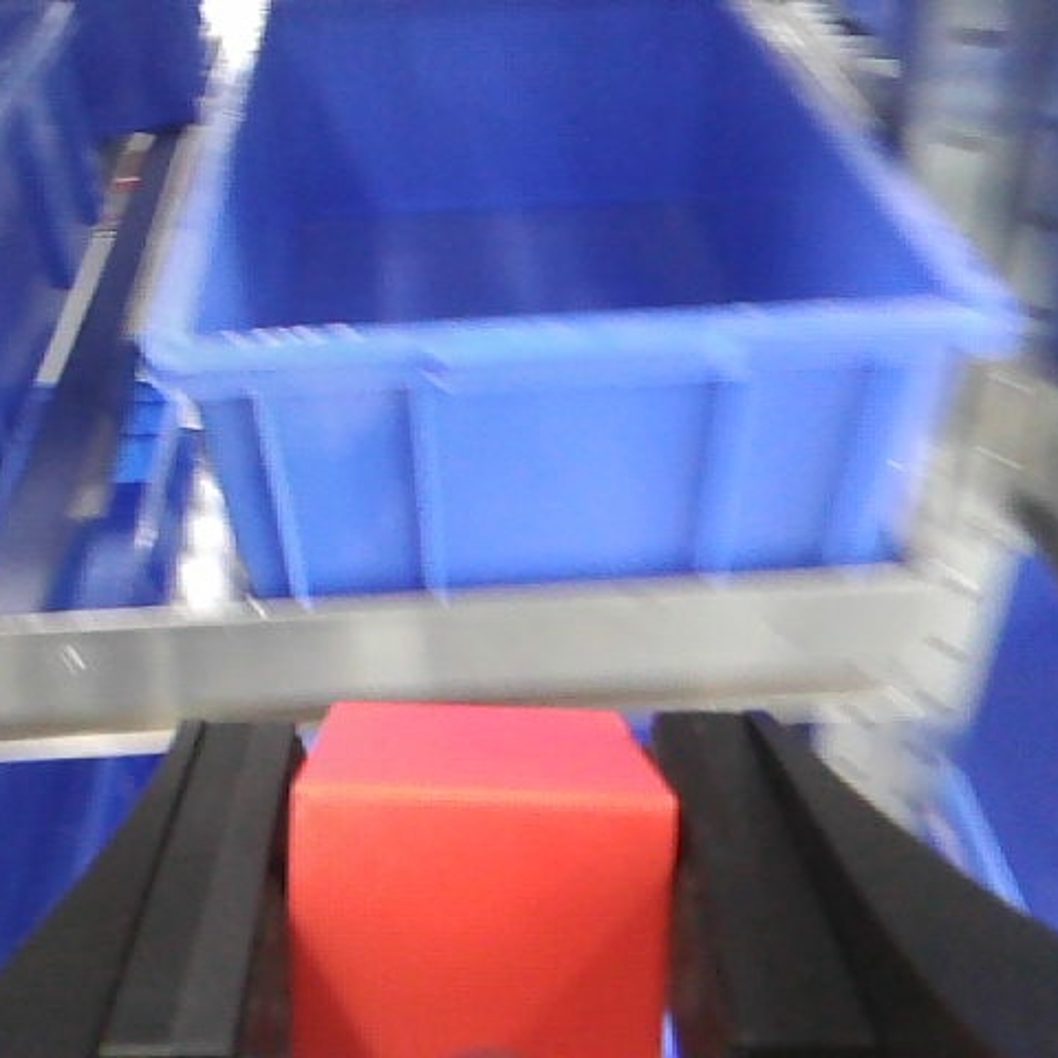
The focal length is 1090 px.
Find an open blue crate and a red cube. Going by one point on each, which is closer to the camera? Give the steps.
Open blue crate: at (558, 287), depth ≈ 79.2 cm
Red cube: at (483, 882), depth ≈ 9.5 cm
Comparison: 9.5 < 79.2
Closer: red cube
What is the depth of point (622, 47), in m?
0.809
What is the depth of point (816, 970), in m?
0.080
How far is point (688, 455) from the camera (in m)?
0.490
